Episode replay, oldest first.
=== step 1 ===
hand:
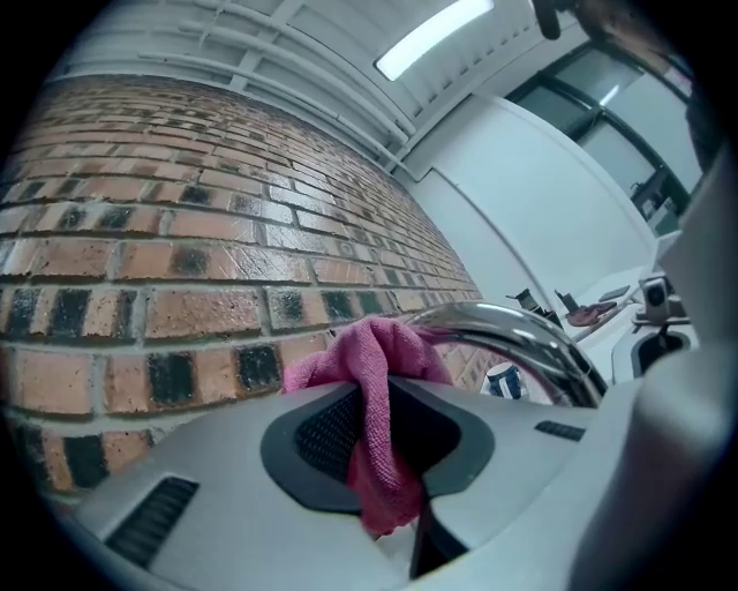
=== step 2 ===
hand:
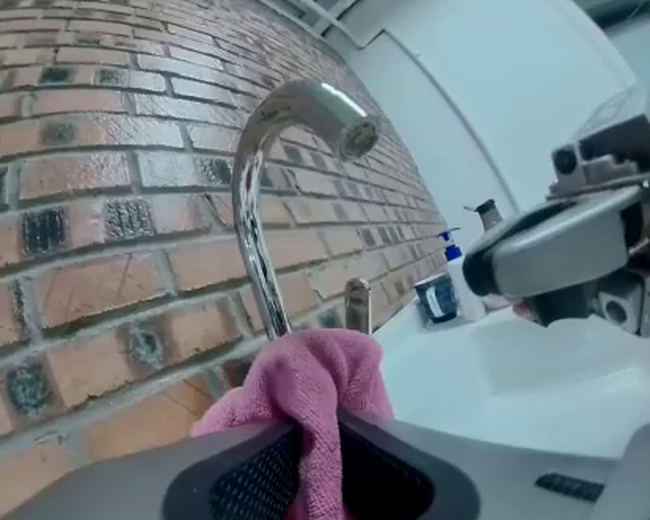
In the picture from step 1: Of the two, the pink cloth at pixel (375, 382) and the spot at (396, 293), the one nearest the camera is the pink cloth at pixel (375, 382).
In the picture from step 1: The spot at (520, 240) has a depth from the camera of 1023 mm.
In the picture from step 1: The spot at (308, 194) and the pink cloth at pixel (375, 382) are 410 mm apart.
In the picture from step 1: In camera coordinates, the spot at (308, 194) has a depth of 356 mm.
